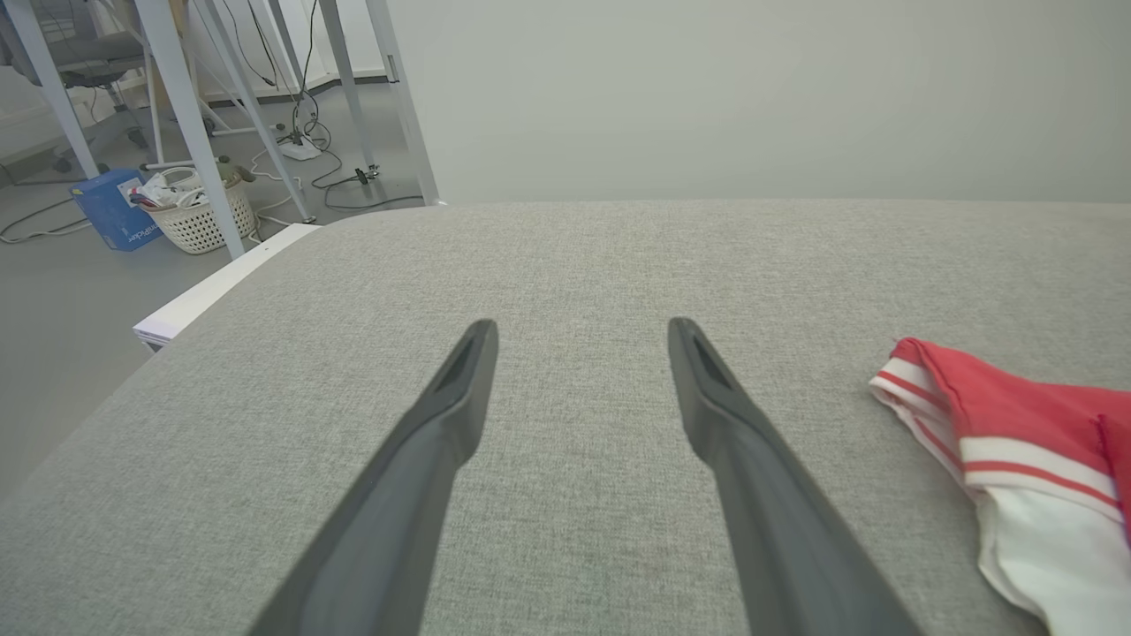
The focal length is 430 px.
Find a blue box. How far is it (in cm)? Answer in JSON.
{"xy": [127, 228], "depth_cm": 124.1}
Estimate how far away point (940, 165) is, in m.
0.53
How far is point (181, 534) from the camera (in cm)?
17.6
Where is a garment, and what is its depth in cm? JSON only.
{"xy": [1027, 438], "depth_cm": 14.3}
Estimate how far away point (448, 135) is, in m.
0.63
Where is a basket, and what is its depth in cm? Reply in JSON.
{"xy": [186, 223], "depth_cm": 112.4}
